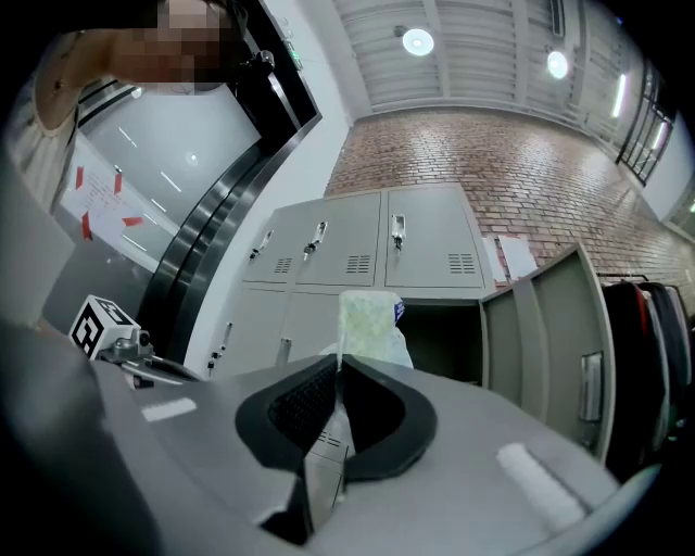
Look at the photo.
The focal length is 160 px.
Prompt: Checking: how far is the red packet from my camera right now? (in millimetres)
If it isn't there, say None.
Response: None

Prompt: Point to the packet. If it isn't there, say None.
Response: (367,320)

